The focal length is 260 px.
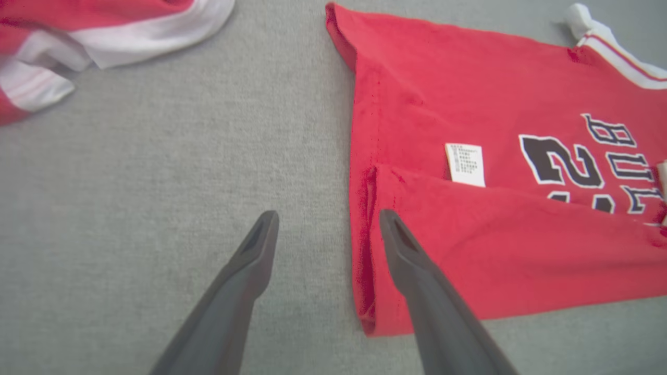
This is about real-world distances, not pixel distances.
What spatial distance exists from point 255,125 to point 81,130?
0.312ft

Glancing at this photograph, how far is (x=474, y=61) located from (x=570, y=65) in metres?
0.121

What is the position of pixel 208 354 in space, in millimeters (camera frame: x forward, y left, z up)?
(57, 28, -35)

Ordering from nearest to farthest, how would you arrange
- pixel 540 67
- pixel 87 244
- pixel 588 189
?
1. pixel 87 244
2. pixel 588 189
3. pixel 540 67

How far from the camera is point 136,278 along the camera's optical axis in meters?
0.123

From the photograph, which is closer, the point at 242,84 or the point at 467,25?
the point at 242,84

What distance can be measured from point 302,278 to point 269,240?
0.184ft

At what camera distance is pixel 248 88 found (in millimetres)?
161

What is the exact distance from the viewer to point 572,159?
19.3 cm

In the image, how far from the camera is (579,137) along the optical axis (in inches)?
8.01

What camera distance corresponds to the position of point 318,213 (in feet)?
0.484

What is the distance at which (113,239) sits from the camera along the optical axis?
0.125m

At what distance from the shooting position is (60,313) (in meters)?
0.114

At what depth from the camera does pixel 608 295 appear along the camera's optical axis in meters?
0.167

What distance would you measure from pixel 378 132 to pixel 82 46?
0.175 meters

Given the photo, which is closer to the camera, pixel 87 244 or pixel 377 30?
pixel 87 244

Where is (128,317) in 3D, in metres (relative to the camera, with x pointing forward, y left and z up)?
(0.119, 0.098, -0.056)

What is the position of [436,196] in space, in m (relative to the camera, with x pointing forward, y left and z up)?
(0.150, -0.061, 0.002)

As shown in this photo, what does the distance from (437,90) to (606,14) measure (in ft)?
1.404

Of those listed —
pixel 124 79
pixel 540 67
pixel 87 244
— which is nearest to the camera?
pixel 87 244

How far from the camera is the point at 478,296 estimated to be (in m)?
0.147

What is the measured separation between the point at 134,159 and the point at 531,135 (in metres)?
0.267
